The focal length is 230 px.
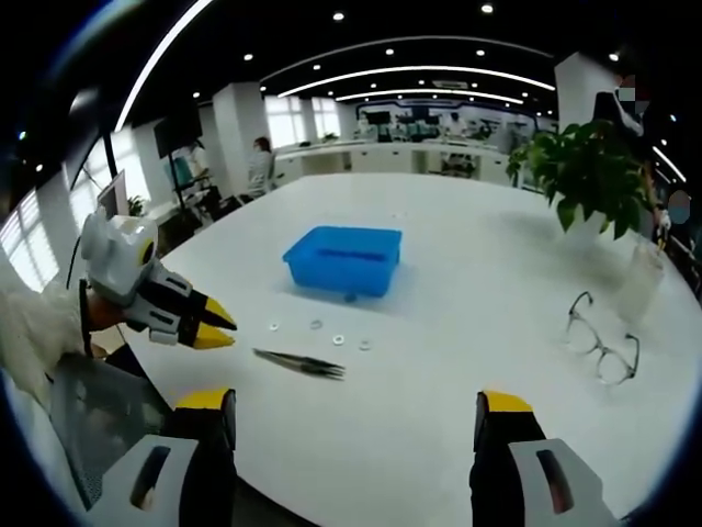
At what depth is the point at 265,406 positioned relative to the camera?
0.211m

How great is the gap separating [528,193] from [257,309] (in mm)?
1047

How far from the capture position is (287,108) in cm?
451.0

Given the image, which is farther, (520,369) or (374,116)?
(374,116)

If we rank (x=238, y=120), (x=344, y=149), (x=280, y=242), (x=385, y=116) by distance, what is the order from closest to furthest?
(x=280, y=242)
(x=344, y=149)
(x=238, y=120)
(x=385, y=116)

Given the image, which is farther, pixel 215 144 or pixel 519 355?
pixel 215 144

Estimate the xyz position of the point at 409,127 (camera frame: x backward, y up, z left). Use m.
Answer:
(-4.582, 3.660, -1.320)

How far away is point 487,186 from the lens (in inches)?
31.22

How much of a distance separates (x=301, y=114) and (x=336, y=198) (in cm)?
595.3

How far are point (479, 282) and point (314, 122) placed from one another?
657.7cm

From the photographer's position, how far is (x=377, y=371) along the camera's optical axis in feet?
0.782

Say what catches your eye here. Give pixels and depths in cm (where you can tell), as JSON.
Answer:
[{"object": "potted plant", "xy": [587, 165]}, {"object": "steel tweezers", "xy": [303, 363], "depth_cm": 25.5}, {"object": "blue container", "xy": [343, 264]}]

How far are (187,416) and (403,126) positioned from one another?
605.1 cm

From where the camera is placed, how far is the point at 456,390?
0.671 ft

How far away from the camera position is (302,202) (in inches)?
30.22

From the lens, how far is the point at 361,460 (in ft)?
0.528

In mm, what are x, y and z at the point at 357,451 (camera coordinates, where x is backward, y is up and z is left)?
(-168, -155, -2)

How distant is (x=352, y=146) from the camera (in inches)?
108.47
